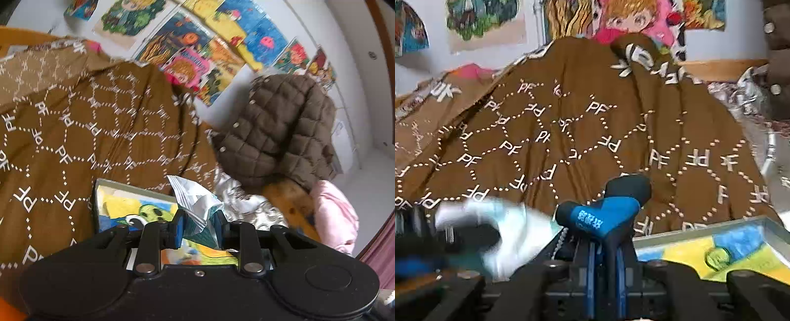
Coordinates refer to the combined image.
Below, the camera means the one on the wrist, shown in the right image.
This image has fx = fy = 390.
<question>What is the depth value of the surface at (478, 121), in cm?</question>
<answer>About 65.3 centimeters</answer>
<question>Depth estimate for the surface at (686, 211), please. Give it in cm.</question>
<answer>About 53.7 centimeters</answer>
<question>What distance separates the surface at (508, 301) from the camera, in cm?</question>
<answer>About 7.8 centimeters</answer>
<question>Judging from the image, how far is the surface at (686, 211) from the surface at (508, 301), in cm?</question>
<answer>About 48.5 centimeters</answer>
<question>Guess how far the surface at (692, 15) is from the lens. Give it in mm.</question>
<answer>About 1084 millimeters</answer>
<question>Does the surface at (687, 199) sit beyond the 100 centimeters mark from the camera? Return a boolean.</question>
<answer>False</answer>
